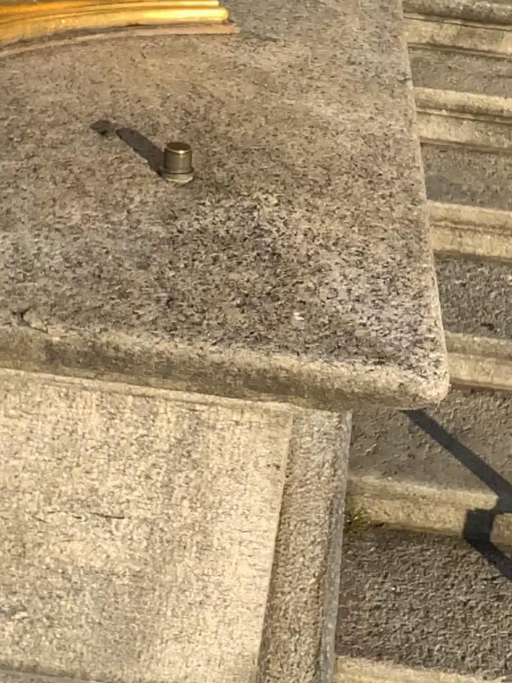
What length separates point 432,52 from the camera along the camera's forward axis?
277cm

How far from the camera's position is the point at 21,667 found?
1287 millimetres

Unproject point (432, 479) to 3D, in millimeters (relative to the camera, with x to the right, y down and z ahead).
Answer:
(326, 253, 2061)

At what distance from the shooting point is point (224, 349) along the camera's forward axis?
91 centimetres

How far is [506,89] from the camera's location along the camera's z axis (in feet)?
8.76

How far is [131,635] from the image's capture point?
4.09 feet

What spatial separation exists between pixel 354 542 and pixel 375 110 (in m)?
0.93

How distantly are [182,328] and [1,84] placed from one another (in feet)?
1.80

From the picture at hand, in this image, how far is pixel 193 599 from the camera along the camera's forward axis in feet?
3.96

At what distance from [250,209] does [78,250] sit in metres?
0.20

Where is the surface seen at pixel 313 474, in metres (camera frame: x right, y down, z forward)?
(0.07, 0.15, 1.28)

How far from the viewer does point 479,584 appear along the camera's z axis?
6.47 ft

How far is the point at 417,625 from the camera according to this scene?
73.6 inches

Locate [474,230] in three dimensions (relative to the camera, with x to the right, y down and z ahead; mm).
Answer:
(472, -241, 2384)

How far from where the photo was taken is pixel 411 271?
1032 mm
